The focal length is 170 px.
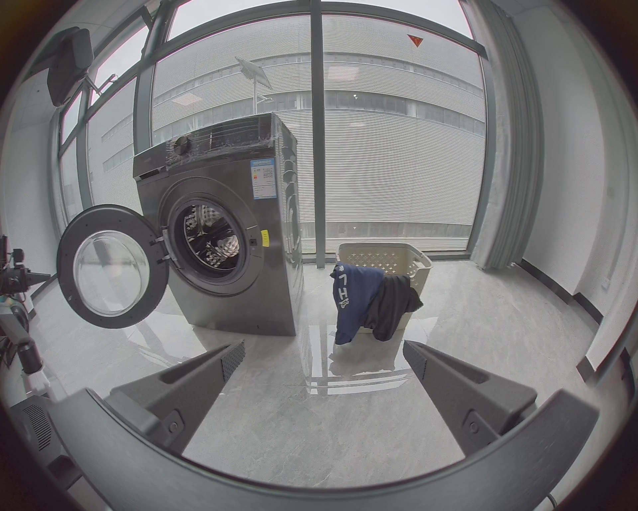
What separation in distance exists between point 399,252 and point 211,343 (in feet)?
3.32

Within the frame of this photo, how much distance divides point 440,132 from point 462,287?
1.18 metres

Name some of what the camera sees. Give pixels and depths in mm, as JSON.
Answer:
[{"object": "basket", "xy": [392, 256], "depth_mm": 828}]

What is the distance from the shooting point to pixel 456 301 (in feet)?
2.88

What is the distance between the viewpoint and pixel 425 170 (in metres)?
1.13

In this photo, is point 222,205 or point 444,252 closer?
point 222,205

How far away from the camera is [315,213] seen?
3.679ft

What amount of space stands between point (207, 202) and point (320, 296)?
0.77m

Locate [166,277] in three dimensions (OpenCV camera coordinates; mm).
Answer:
(-612, 92, 547)

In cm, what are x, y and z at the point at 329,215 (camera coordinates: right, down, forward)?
(7.7, -30.3, 129.2)

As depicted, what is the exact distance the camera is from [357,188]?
1203mm

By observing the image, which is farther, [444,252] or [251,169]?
[444,252]

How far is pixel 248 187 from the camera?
17.75 inches

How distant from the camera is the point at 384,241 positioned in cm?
138.5

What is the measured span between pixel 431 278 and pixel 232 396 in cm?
135.1

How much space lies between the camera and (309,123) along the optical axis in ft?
3.14

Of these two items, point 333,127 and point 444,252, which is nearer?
point 333,127

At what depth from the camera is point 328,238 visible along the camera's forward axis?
137.4 cm
